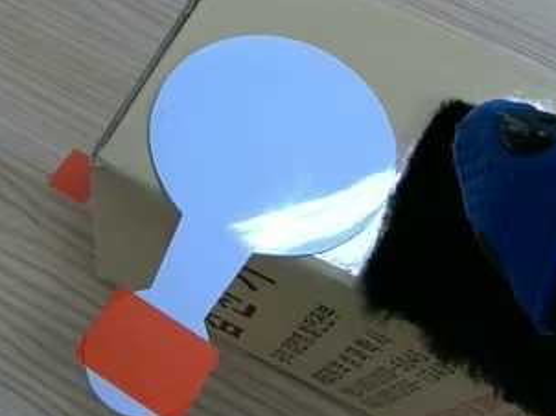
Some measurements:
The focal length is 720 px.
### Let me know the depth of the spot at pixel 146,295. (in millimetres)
The z-distance from the camera to the spot at pixel 146,295 is 174 millimetres.

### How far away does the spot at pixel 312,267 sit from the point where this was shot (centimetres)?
In camera coordinates, the spot at pixel 312,267 has a depth of 18.7 centimetres.

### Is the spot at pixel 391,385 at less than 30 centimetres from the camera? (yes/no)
Yes

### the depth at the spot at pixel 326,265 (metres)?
The spot at pixel 326,265 is at a depth of 0.187 metres.

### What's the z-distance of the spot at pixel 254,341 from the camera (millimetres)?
The range from the camera to the spot at pixel 254,341 is 259 millimetres.

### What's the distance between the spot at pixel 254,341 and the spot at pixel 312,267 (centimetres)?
From the spot at pixel 254,341 to the spot at pixel 312,267 it is 8.0 centimetres.

